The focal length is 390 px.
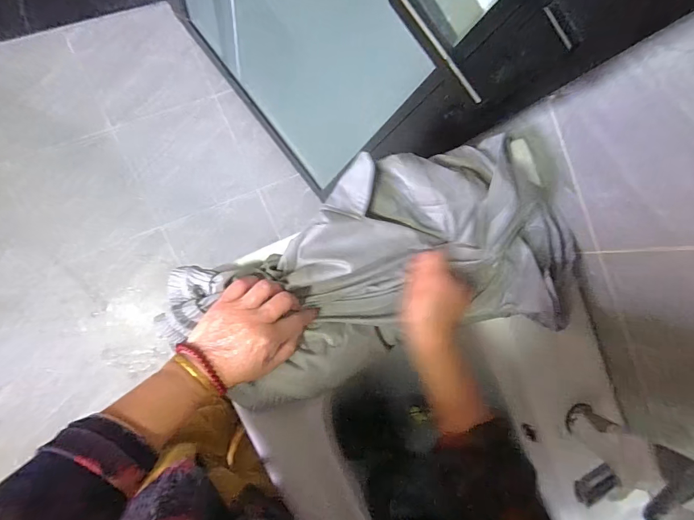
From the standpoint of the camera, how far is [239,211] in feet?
3.997

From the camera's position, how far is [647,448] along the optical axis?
1.366ft

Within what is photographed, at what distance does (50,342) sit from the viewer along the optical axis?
3.784 feet

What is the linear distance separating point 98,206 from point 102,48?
18.68 inches

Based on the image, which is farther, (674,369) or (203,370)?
(674,369)

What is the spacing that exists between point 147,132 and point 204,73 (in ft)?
0.813

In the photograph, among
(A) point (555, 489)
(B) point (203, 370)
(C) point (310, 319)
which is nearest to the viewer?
(B) point (203, 370)

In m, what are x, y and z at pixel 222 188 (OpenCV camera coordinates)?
(-0.372, -0.211, 1.210)

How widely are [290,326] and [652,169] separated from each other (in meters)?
0.393

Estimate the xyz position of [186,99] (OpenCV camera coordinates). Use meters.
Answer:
(-0.473, -0.472, 1.206)

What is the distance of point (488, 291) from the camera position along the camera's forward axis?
1.624 ft

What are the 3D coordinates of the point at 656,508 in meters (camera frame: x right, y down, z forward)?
(0.316, 0.254, 0.370)

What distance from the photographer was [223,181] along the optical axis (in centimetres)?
121.0

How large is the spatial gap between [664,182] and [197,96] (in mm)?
1198

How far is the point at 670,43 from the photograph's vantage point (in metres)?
0.322

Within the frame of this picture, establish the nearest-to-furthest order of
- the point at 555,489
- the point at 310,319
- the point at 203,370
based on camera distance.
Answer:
the point at 203,370 → the point at 310,319 → the point at 555,489

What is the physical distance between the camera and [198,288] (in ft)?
1.261

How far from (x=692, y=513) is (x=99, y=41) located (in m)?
1.710

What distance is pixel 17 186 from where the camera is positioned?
1.117 m

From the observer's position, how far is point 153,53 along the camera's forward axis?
4.014 ft

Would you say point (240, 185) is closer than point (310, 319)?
No

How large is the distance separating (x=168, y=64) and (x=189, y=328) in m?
1.123

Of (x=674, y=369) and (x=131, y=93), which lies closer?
(x=674, y=369)
